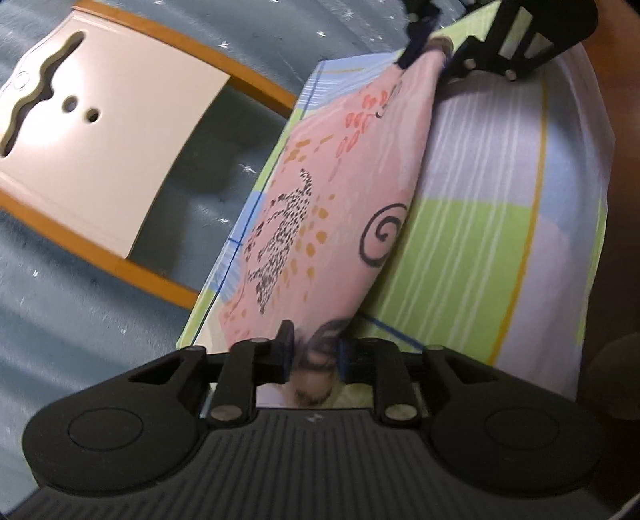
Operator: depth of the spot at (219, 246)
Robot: 45.9 cm
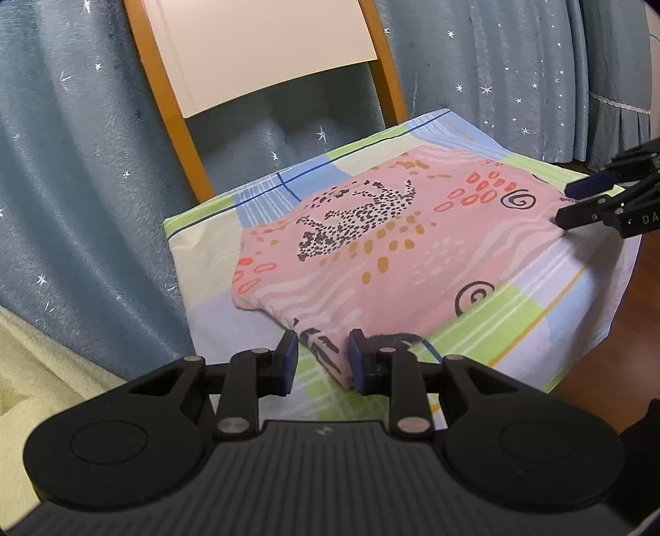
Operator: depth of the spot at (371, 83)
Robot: 48.3 cm
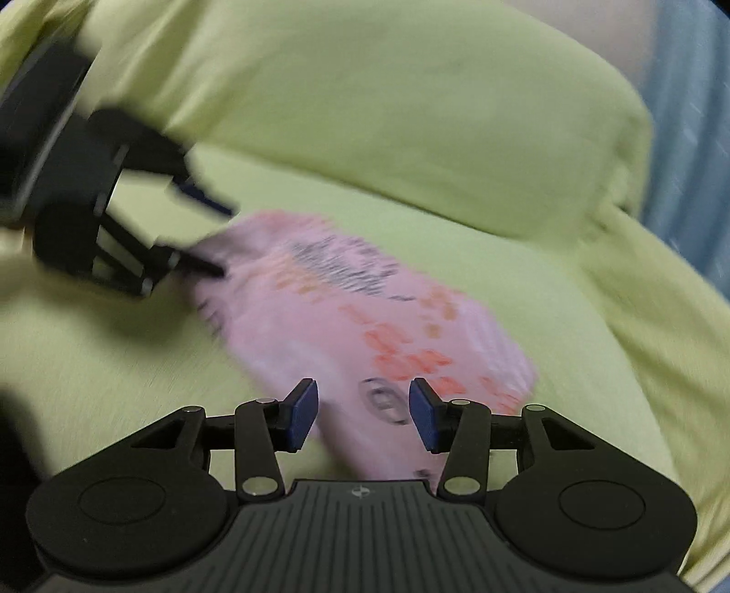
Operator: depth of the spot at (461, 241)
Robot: 53.2 cm
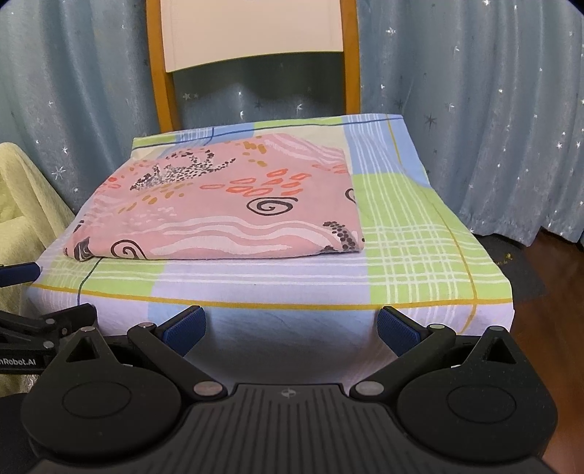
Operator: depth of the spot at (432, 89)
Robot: 46.0 cm
